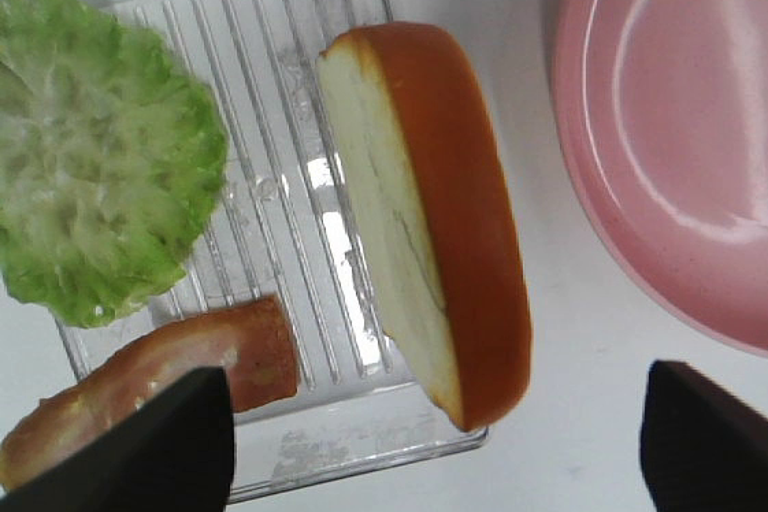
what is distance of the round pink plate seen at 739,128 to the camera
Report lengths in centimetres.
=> 25.9 cm
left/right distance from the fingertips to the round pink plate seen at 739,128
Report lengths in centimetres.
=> right: 11.8 cm
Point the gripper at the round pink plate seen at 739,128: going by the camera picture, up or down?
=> up
